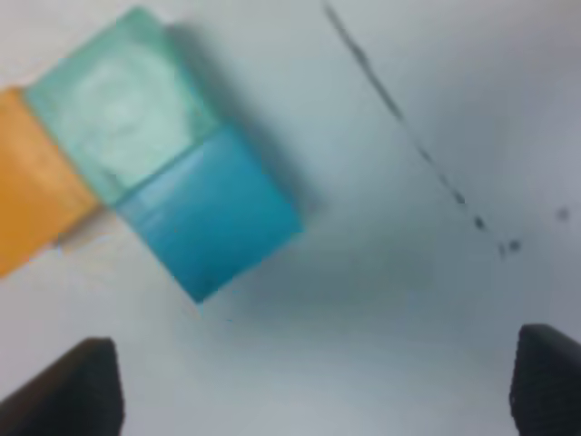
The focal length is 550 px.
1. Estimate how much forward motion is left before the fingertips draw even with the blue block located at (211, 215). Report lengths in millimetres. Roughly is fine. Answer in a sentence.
In the gripper's forward direction, the gap from the tips to the blue block located at (211, 215) measures 47 mm.
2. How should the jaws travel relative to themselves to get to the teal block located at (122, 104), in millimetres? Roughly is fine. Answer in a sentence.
The three-part move needed to put the fingertips on the teal block located at (122, 104) is 47 mm left, 45 mm up and 51 mm forward.
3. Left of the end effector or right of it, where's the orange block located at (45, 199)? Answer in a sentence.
To line up with the orange block located at (45, 199), the gripper must shift left.
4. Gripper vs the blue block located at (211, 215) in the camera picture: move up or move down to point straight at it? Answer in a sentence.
Going by the hand-eye camera, the hand must shift toward the blue block located at (211, 215) up.
